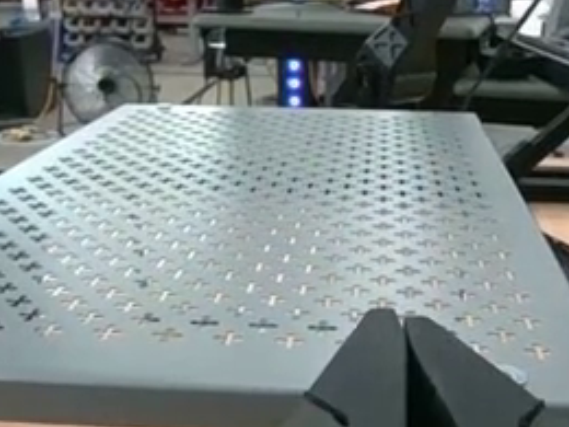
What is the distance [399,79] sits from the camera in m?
0.724

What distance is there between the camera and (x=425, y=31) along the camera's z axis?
0.700m

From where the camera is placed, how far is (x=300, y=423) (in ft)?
0.230

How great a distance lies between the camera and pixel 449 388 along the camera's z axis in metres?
0.078

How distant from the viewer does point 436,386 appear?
0.080 metres

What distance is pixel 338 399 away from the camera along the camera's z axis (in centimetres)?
7.5
